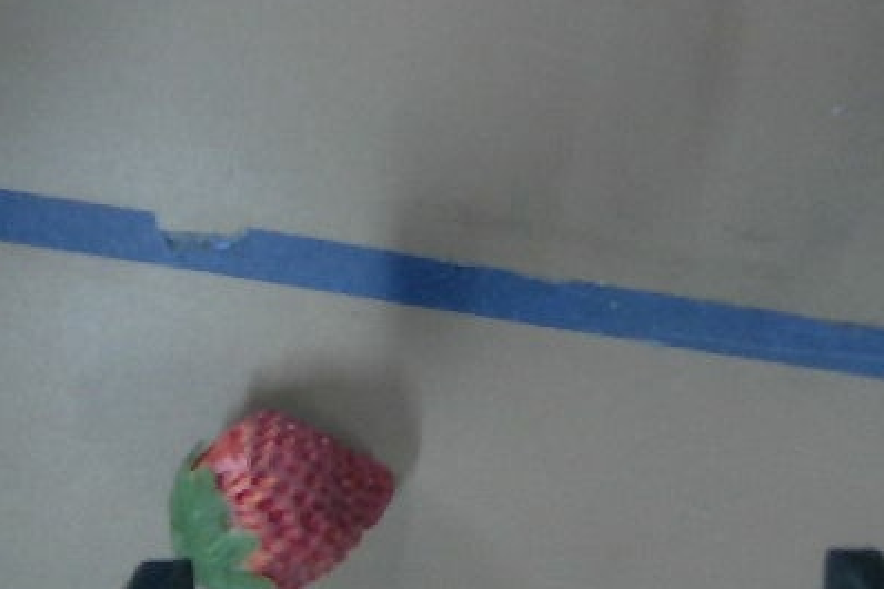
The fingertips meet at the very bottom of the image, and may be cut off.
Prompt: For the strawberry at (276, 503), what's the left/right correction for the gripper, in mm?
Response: The sideways correction needed to align the end effector with the strawberry at (276, 503) is 37 millimetres to the left.

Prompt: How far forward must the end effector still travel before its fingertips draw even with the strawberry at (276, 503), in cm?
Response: To be level with the strawberry at (276, 503), the gripper must still advance 1.0 centimetres.

